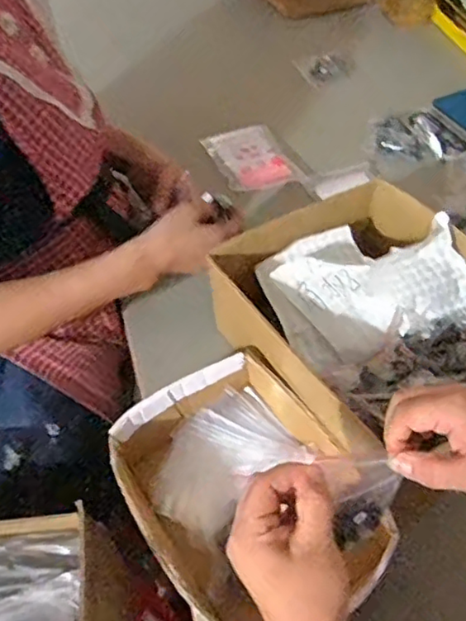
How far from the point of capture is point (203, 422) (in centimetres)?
63.6

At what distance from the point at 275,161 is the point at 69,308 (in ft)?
1.510

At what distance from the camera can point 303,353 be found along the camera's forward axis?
62.9cm

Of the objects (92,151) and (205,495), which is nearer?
(205,495)

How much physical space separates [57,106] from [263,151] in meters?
0.415

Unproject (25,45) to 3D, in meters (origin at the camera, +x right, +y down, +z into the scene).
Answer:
(-0.219, -0.287, 0.664)

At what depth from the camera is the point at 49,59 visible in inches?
27.41

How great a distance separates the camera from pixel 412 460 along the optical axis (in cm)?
39.9

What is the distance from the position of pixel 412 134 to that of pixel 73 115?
22.98 inches

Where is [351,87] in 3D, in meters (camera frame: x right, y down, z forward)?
(0.251, -0.469, 1.213)

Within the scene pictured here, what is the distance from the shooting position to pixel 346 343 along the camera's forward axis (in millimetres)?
642

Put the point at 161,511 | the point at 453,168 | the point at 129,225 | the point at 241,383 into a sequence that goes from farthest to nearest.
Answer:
the point at 453,168, the point at 129,225, the point at 241,383, the point at 161,511

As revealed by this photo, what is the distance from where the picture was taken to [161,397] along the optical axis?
61.3 cm

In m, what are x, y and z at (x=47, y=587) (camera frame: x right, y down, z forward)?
(-0.200, 0.305, 0.702)

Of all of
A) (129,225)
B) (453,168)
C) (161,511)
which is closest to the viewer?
(161,511)

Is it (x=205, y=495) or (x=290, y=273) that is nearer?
(x=205, y=495)

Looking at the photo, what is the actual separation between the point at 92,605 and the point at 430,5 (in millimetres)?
1321

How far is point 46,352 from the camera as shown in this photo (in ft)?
2.358

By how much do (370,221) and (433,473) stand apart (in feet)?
1.365

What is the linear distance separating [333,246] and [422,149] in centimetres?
38.2

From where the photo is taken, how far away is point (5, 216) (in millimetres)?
616

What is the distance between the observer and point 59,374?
0.742 metres

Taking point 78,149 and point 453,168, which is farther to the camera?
point 453,168
